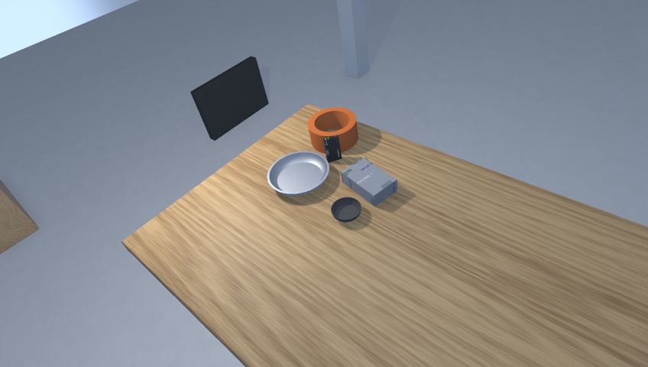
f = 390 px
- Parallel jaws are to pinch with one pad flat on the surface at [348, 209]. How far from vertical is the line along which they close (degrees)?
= 0
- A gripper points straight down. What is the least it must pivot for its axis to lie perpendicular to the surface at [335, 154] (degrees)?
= 90
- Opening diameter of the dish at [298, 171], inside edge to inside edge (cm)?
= 12
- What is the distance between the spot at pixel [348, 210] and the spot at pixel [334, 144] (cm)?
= 15
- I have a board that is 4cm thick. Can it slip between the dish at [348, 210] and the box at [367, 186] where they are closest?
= No
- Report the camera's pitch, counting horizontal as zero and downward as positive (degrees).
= 43
